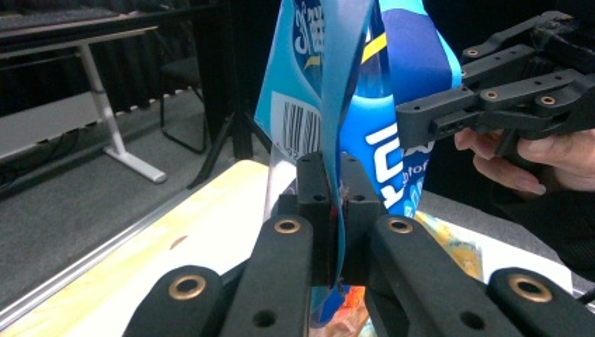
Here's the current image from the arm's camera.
The surface at (111, 176) — depth? Tell me briefly. Depth: 159 centimeters.
What is the distance between the surface at (176, 145) and the surface at (197, 124), measured point to point? Tell me briefly. 26 centimeters or so.
Find the depth of the surface at (176, 145). Tell me briefly. About 186 centimeters from the camera.
At what distance from the camera does the surface at (105, 65) appear? Tell me briefly. Around 195 centimeters.
